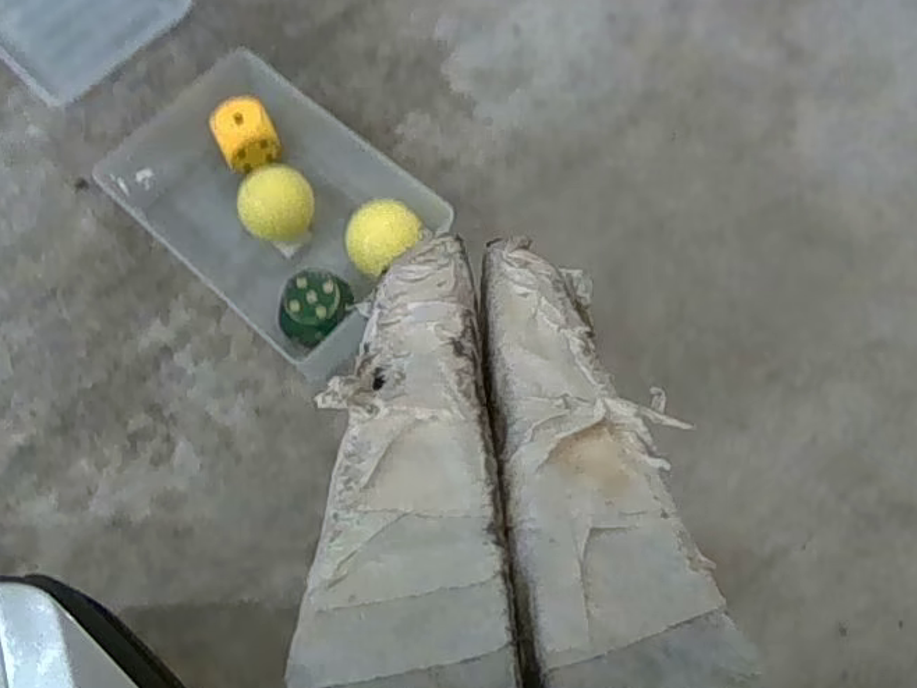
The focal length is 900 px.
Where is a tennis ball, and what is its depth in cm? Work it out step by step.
Position in the image: (371, 230)
Edge pixels: (351, 258), (406, 208)
Size in pixels = sqrt((406 - 351)^2 + (258 - 208)^2) = 74 px
Actual size: about 6.2 cm
Depth = focal length * actual size / size in pixels = 900 * 6.2 / 74 = 75.4 cm
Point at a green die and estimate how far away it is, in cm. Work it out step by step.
Position in the image: (315, 293)
Edge pixels: (290, 337), (332, 274)
Size in pixels = sqrt((332 - 290)^2 + (337 - 274)^2) = 76 px
Actual size: about 6.1 cm
Depth = focal length * actual size / size in pixels = 900 * 6.1 / 76 = 72.2 cm
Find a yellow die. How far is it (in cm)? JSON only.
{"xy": [241, 126], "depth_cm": 80.0}
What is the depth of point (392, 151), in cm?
84.1
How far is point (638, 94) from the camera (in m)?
0.842
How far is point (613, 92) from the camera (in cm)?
84.4
